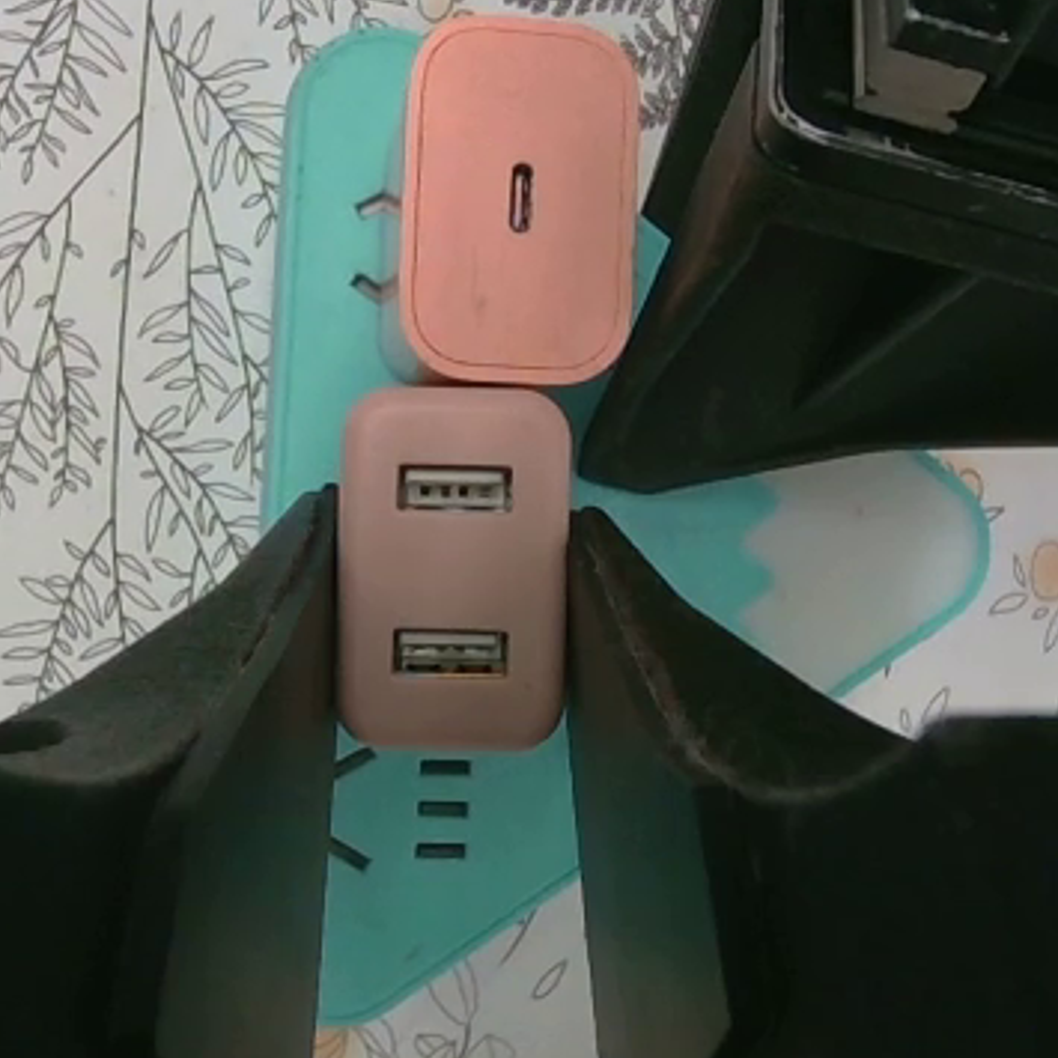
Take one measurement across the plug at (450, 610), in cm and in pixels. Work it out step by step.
True size: about 3.9 cm
Opposite edges: (446, 747), (458, 390)
Size in the image = sqrt((458 - 446)^2 + (747 - 390)^2) = 357 px
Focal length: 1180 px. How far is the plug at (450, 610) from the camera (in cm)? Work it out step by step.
Distance from the camera = focal length * true size / size in the image = 1180 * 3.9 / 357 = 12.9 cm
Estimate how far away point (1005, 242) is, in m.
0.107
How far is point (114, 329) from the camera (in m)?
0.193
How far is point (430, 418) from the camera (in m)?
0.130
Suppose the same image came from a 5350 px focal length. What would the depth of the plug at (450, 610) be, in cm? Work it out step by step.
Distance from the camera = focal length * true size / size in the image = 5350 * 3.9 / 357 = 58.4 cm
